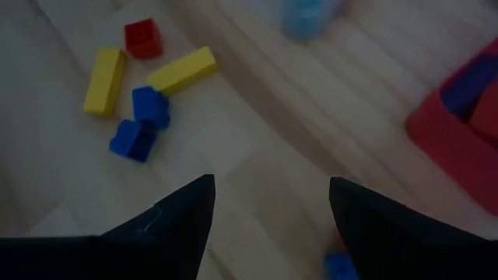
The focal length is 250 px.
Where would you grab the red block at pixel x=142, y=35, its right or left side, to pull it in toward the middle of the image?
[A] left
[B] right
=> B
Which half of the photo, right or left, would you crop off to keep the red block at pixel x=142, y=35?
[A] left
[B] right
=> B
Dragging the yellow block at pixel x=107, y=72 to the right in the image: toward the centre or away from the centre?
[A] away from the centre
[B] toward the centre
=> B
